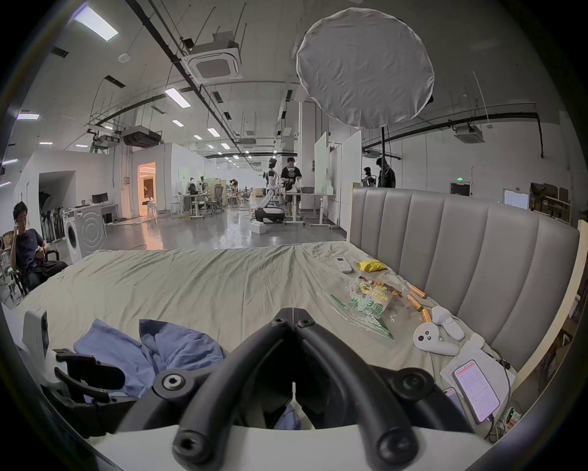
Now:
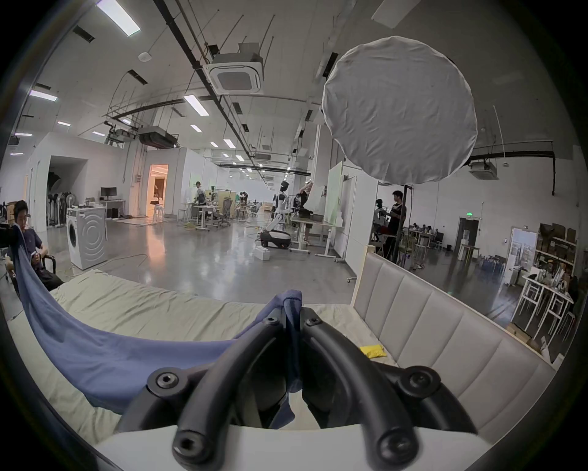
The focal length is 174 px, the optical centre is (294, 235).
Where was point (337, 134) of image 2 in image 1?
[313, 92]
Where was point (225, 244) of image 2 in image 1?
[221, 227]
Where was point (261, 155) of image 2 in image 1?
[246, 140]
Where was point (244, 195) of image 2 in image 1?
[234, 182]
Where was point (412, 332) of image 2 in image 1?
[405, 235]
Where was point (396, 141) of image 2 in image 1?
[363, 90]
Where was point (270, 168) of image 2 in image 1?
[257, 152]
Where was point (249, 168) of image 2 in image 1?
[236, 156]
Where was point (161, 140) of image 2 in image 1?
[146, 138]
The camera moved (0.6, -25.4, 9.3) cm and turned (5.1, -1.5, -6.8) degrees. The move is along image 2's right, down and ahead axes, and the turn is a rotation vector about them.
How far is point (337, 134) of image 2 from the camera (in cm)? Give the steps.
Match in image 1: (313, 92)
Lens distortion: too large to triangulate
Depth by eye: about 88.0 cm
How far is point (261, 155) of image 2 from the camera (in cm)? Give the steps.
Match in image 1: (246, 140)
Lens distortion: too large to triangulate
Depth by eye: about 677.3 cm
